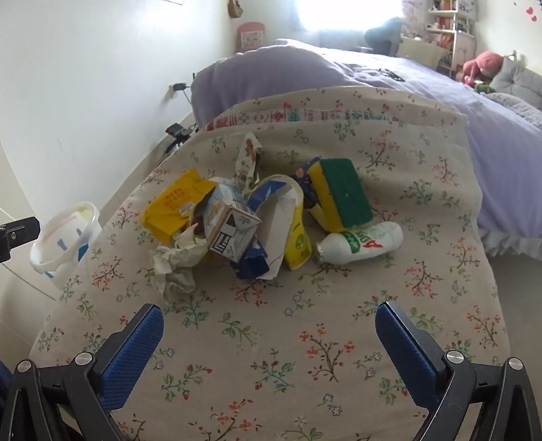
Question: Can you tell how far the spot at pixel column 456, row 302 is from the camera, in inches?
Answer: 8.8 inches

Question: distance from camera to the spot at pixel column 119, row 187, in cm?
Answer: 80.4 centimetres

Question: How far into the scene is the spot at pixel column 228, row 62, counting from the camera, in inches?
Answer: 13.1 inches

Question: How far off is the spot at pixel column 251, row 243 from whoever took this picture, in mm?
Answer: 218 millimetres

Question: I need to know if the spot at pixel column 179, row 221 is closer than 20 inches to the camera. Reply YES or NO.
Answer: YES

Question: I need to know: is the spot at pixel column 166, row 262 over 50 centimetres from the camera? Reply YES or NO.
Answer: NO

